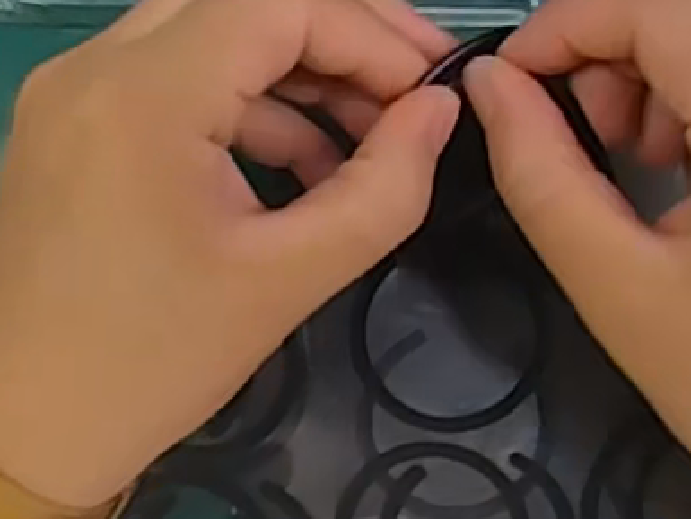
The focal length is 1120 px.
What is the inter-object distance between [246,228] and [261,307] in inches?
0.68

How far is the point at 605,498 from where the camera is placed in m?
0.311

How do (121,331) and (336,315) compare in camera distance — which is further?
(336,315)

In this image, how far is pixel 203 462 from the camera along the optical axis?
31.0cm

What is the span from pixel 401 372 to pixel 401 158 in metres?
0.108

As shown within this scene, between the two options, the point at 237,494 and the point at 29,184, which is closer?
the point at 29,184

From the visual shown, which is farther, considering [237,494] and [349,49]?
[237,494]

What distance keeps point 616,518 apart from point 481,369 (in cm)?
5.5

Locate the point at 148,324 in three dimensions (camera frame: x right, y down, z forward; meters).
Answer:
(-0.036, 0.012, 0.204)

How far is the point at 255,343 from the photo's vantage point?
218 millimetres

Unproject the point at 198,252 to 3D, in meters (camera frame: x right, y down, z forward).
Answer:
(-0.027, -0.001, 0.202)

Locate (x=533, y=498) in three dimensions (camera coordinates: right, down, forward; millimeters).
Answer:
(52, 66, 311)

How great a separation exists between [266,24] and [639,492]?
0.584 ft

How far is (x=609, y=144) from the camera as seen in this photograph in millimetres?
233

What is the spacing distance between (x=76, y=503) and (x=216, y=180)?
0.237 ft

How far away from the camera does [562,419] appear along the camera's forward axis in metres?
0.310

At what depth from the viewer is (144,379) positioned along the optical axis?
0.211 meters

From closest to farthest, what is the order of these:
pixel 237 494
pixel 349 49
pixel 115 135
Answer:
pixel 115 135 < pixel 349 49 < pixel 237 494

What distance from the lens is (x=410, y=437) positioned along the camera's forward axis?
312 millimetres

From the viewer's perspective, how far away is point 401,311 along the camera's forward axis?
0.314 metres

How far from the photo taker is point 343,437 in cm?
31.1

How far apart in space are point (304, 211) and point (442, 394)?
0.387ft

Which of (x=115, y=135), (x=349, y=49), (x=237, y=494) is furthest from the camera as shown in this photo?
(x=237, y=494)
